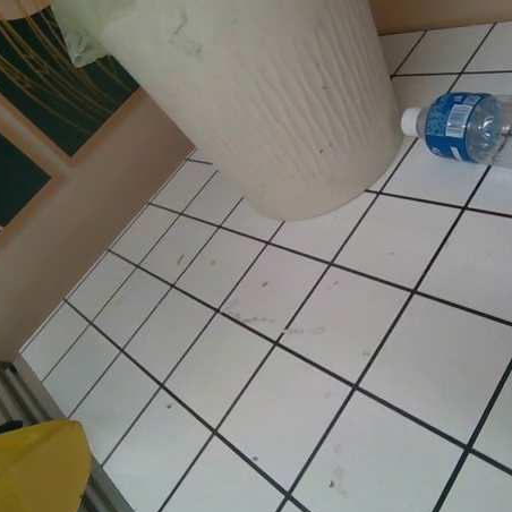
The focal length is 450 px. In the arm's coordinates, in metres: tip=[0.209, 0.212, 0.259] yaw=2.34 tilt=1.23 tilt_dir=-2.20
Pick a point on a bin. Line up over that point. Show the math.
Bin: pixel (273, 102)
Where the gripper would land: below the image
Offset right in the image ≈ -0.064 m
Offset up in the image ≈ 0.341 m
Image right, in the arm's axes = (cos(yaw), sin(yaw)) = (cos(2.34), sin(2.34)) = (-0.696, 0.718)
Image up, in the arm's axes = (-sin(yaw), cos(yaw)) = (-0.718, -0.696)
Move = offset right × image right + offset up × image up = -0.064 × (-0.696, 0.718) + 0.341 × (-0.718, -0.696) = (-0.200, -0.283) m
Target = tip + move = (0.209, 0.212) + (-0.200, -0.283) = (0.009, -0.071) m
Distance to move = √((-0.200)² + (-0.283)²) = 0.347 m
Lined up before moving (within 0.02 m)? 0.347 ≥ 0.02, so no
